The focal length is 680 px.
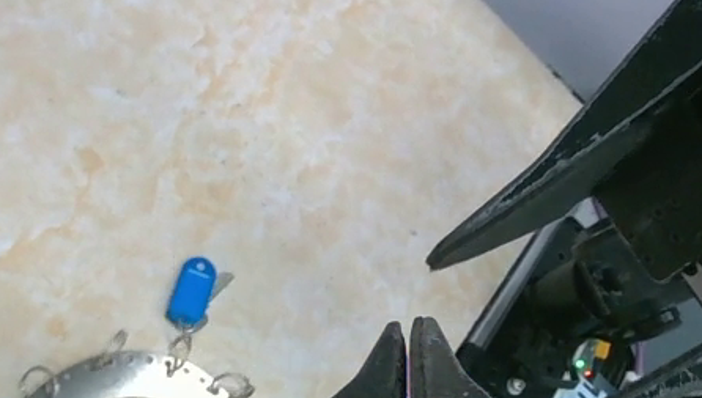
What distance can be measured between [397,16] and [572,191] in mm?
470

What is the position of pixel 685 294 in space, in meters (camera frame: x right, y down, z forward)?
(0.221, 0.063, 0.426)

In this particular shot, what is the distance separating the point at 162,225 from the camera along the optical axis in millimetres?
457

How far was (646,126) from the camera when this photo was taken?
0.193 meters

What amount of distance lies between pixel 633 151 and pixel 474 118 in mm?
423

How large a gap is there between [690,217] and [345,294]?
0.315 meters

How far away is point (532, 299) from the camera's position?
1.764 feet

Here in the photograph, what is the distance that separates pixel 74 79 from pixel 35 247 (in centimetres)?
12.4

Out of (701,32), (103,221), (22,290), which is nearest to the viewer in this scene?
(701,32)

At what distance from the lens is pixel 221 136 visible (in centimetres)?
50.6

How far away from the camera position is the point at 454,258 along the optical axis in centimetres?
20.3

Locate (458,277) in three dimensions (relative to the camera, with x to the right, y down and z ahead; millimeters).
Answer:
(88, 64, 541)

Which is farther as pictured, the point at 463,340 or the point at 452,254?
the point at 463,340

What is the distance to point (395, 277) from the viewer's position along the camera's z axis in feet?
1.694

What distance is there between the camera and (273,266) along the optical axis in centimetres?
47.8

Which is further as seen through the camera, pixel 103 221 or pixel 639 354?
pixel 639 354

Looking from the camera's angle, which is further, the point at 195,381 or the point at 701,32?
the point at 195,381

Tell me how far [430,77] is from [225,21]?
0.188 metres

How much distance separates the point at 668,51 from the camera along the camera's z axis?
0.589ft

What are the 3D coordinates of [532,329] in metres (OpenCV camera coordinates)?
(0.147, 0.106, 0.533)

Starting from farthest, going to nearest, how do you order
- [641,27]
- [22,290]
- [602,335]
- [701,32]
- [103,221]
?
[641,27] > [602,335] > [103,221] > [22,290] > [701,32]

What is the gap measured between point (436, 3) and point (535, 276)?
11.37 inches

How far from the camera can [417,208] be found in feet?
1.823
